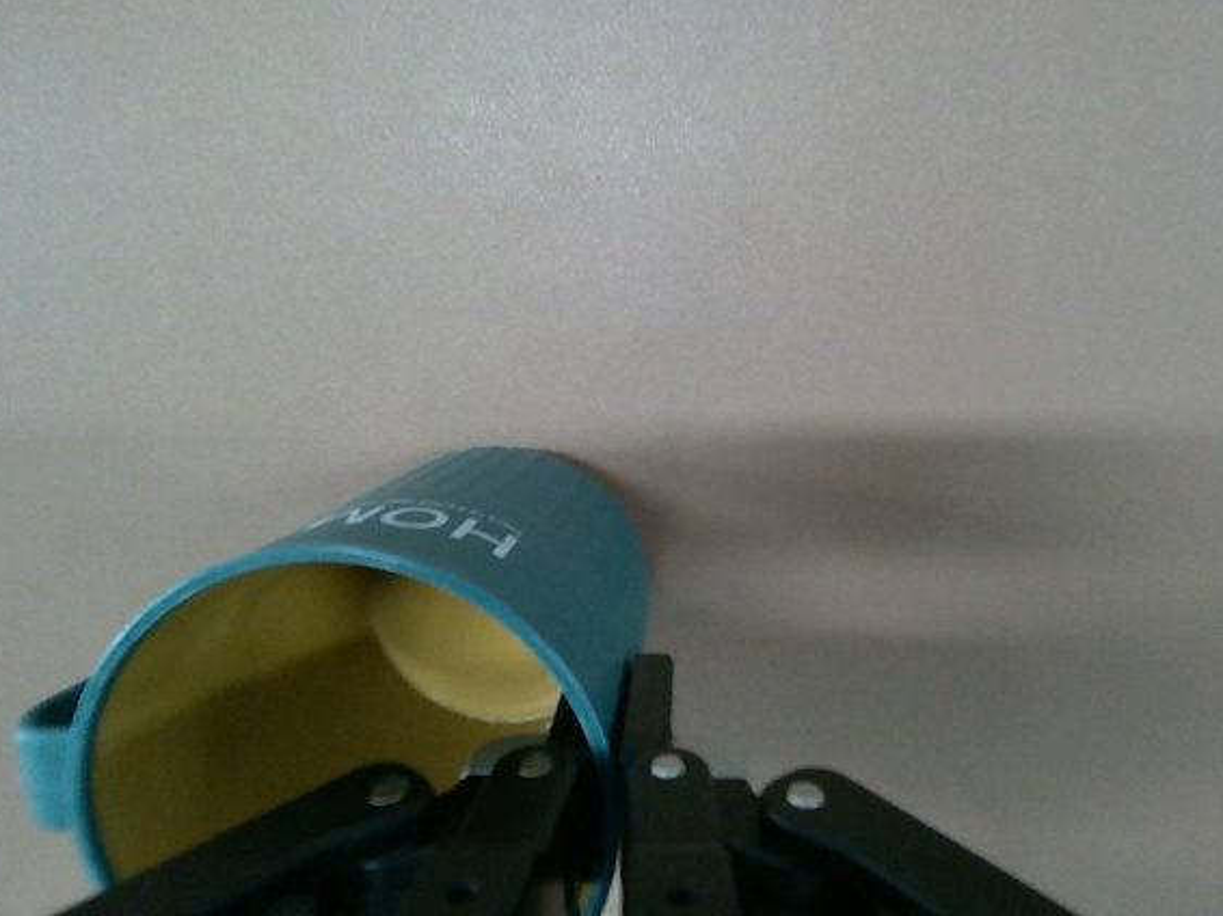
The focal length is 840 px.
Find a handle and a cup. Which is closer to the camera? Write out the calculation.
Handle: pixel (44, 731), depth: about 14.0 cm
Cup: pixel (413, 629), depth: about 21.6 cm
Compare the depths: 14.0 < 21.6
Answer: handle
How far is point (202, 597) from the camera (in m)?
0.142
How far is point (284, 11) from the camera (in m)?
0.211
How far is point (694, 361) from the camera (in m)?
0.215
